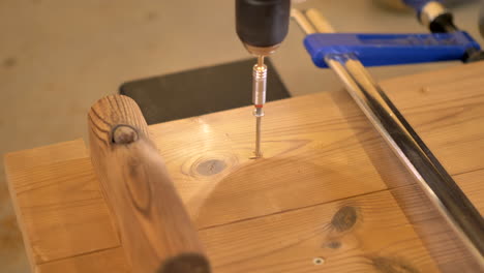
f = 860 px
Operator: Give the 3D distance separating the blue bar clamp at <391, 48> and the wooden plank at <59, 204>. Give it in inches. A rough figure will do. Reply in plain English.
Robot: Taking depth into account, the blue bar clamp at <391, 48> and the wooden plank at <59, 204> are 11in apart.
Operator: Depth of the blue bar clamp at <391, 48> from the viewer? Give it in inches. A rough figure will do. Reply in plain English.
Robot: The distance from the camera to the blue bar clamp at <391, 48> comes out to 26in.
